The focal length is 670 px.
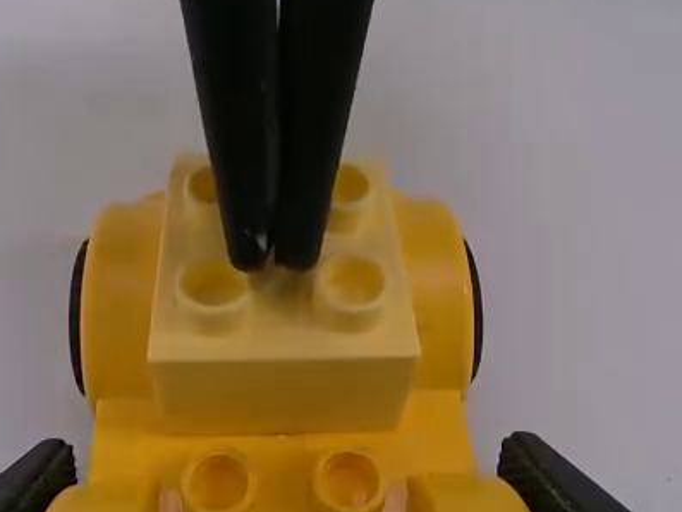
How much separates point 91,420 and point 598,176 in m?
0.125

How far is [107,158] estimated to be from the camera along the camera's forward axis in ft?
0.500

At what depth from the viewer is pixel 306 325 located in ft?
0.261

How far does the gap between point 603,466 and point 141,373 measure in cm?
7.8

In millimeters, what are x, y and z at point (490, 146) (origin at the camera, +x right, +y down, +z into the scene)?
(36, -27, 167)

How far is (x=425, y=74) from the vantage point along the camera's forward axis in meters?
0.184

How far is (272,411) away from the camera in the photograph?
0.084 m

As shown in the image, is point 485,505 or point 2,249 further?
point 2,249

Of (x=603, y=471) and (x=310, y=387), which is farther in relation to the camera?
(x=603, y=471)

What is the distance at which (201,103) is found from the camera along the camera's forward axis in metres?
0.066

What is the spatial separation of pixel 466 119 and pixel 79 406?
11.5cm

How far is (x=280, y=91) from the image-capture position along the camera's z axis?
2.65 inches

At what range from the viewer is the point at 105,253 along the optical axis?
0.305 ft

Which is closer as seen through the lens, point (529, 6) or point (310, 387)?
point (310, 387)

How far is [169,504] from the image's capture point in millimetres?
80

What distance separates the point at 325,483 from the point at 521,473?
0.025 metres

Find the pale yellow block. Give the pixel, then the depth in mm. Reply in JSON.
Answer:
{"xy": [284, 370], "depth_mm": 78}

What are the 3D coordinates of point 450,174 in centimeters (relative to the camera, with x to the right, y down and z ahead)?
(2.6, -1.9, 16.0)
